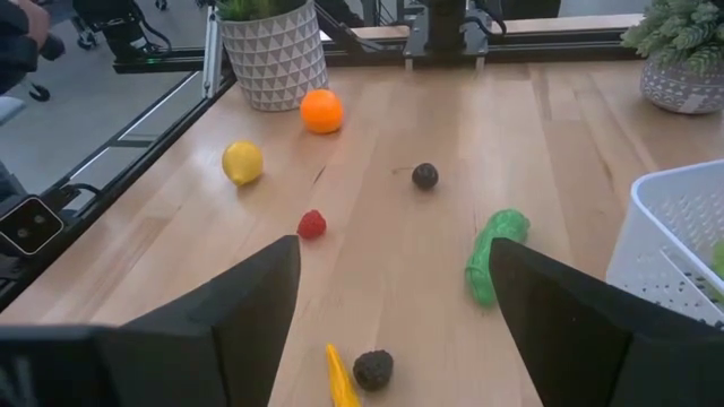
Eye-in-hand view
Does a band rising from the image's bottom edge touch the dark ball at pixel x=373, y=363 before it touches the orange fruit at pixel x=322, y=112? Answer: yes
If a fog effect that thickens with distance were added to this image, which of the orange fruit at pixel x=322, y=112 or the dark ball would stay more clearly visible? Answer: the dark ball
